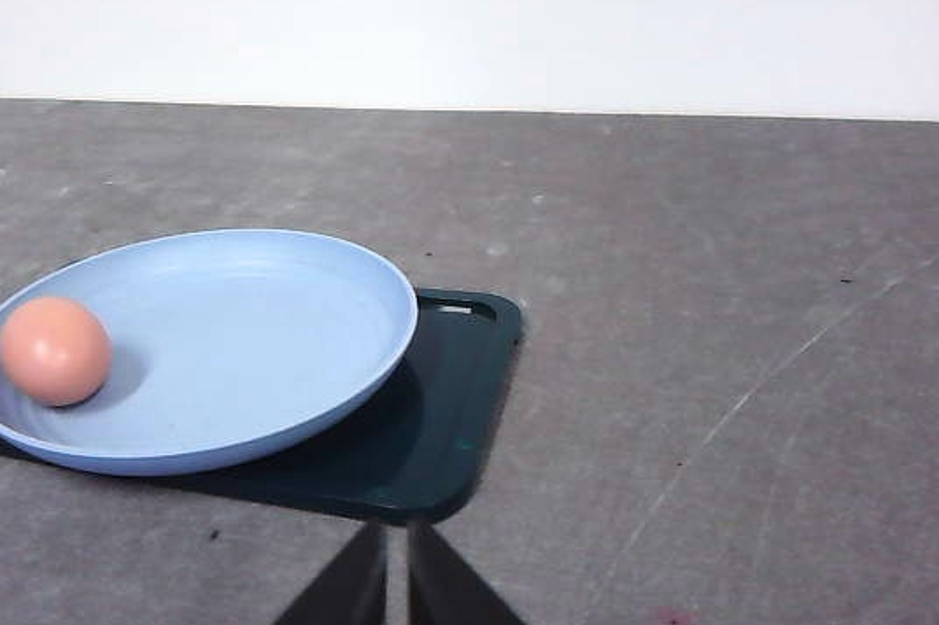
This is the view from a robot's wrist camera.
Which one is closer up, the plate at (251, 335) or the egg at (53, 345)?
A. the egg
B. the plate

A

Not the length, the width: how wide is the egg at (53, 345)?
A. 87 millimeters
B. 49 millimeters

B

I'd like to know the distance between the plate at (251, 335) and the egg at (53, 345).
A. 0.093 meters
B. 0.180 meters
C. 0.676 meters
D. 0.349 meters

A

